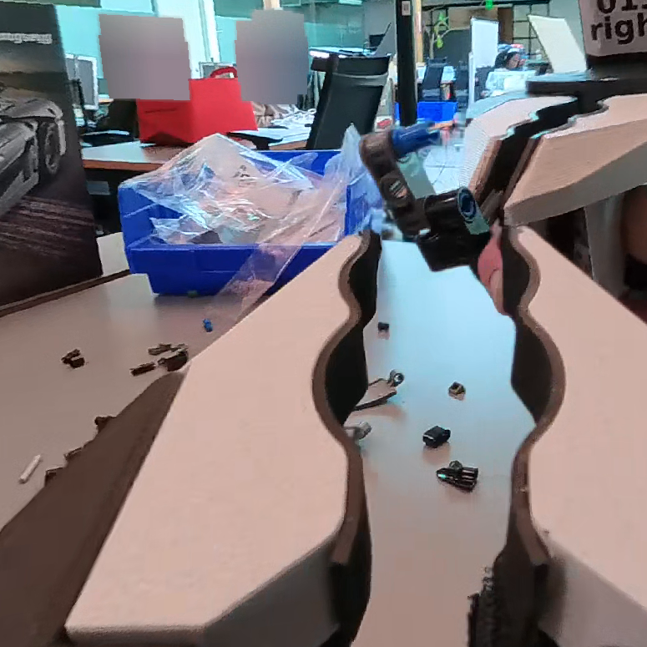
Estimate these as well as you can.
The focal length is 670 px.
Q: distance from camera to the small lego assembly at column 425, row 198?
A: The photo places the small lego assembly at column 425, row 198 at a depth of 13.5 cm.
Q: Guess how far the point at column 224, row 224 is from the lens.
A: From where the picture was taken, the point at column 224, row 224 is about 68.4 cm away.
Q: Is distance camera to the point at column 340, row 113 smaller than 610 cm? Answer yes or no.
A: Yes.
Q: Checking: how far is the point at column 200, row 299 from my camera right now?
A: The distance between the lens and the point at column 200, row 299 is 65.9 cm.
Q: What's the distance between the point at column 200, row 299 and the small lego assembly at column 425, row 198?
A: Between the point at column 200, row 299 and the small lego assembly at column 425, row 198, the distance is 54.0 cm.
